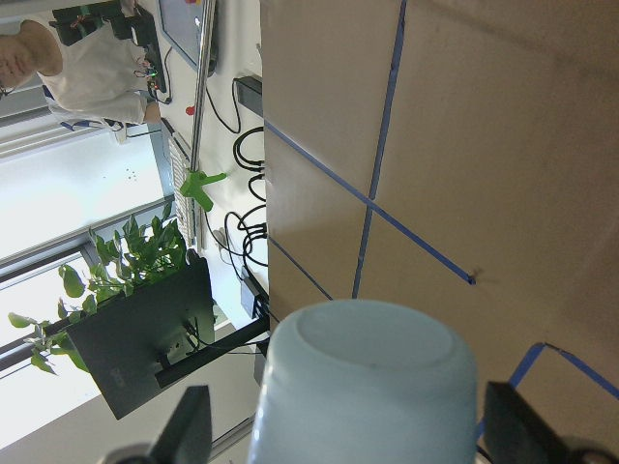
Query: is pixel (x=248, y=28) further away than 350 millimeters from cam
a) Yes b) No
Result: a
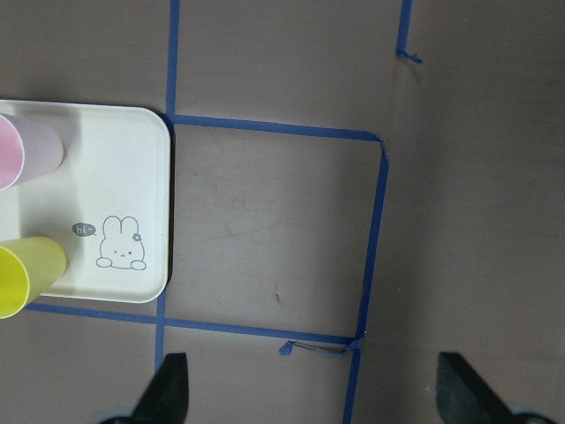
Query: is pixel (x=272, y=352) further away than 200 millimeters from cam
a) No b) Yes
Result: b
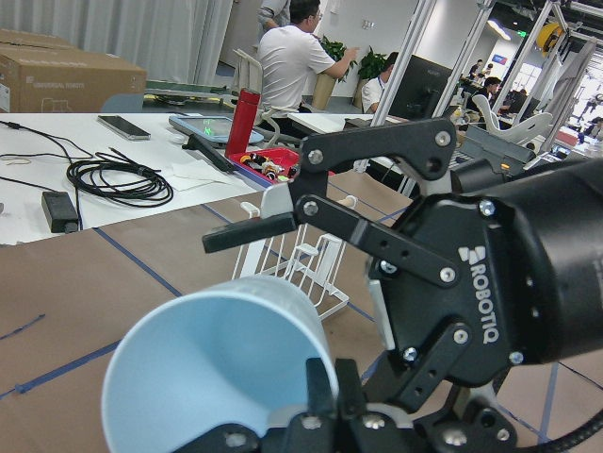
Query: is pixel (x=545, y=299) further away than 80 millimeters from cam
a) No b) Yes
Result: b
